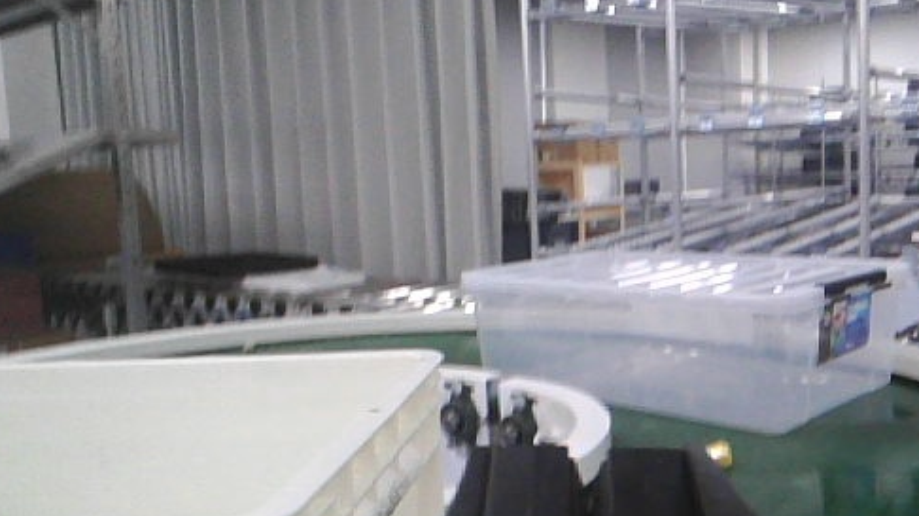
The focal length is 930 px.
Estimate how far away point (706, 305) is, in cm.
118.5
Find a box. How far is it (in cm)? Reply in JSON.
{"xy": [749, 343], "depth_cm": 115.3}
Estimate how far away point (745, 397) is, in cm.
117.1
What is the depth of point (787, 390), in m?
1.131
